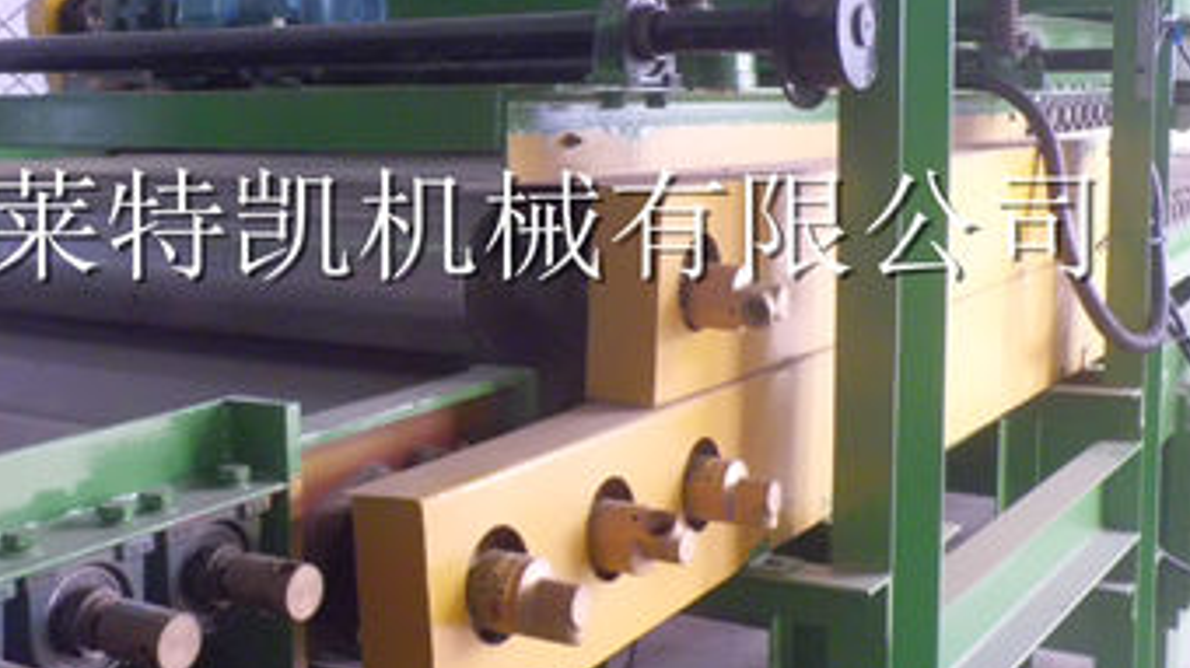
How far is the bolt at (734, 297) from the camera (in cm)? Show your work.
Edges: (679, 297), (789, 297)
Actual span ≈ 13.0 cm
Apparent span = 789 - 679 = 110 px
Focal length ≈ 1580 px
Distance = focal length * actual span / apparent span = 1580 * 13.0 / 110 = 186.7 cm
